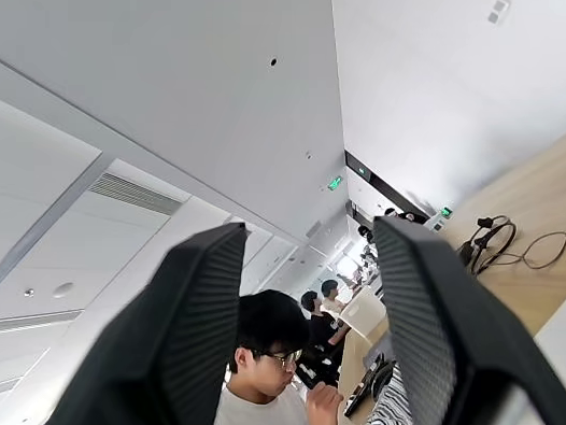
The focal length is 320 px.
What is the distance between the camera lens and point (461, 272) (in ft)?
0.22

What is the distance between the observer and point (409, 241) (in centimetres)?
7.6

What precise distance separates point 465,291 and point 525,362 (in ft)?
0.05

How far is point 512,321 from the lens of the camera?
58 millimetres

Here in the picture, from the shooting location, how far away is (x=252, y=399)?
0.92 metres

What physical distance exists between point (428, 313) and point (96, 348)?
0.06 meters

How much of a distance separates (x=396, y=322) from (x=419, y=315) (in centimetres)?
1.5

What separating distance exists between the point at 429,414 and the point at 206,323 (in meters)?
0.05

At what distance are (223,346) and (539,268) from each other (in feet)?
2.24

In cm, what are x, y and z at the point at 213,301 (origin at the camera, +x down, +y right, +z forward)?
(2.1, -1.6, 7.7)

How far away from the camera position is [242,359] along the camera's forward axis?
3.015ft

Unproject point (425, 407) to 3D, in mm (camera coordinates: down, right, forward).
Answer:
(40, 29, 66)

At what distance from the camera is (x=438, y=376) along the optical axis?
61 millimetres

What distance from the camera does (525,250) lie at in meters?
0.69

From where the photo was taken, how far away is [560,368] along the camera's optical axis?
0.34 meters

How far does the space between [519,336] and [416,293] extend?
0.062 feet

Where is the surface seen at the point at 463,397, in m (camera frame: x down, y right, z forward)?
(0.032, 0.031, 0.055)

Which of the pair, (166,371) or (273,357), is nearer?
(166,371)

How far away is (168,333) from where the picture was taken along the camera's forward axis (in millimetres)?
61
